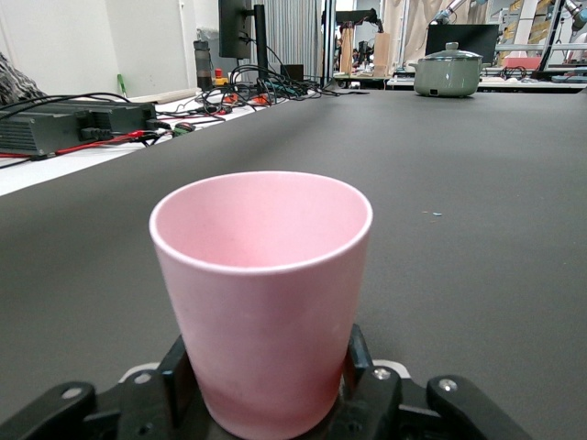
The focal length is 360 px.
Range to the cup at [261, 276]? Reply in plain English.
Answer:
Relative to the camera, the cup at [261, 276] sits at a depth of 86 mm.
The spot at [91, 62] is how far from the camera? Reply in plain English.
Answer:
Measured from the camera, the spot at [91, 62] is 2463 mm away.
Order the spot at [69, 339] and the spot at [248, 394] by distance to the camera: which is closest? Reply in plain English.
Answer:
Between the spot at [69, 339] and the spot at [248, 394], the one closer to the camera is the spot at [248, 394].
